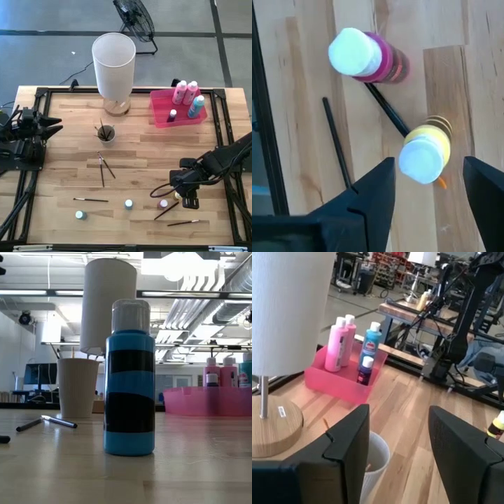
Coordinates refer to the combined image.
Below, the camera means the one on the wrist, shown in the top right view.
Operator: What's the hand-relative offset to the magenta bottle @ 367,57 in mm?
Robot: 37 millimeters left, then 47 millimeters up, then 41 millimeters forward.
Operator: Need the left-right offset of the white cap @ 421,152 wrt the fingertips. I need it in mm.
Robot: 5 millimeters left.
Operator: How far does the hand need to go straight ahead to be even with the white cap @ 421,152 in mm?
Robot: 23 millimeters.
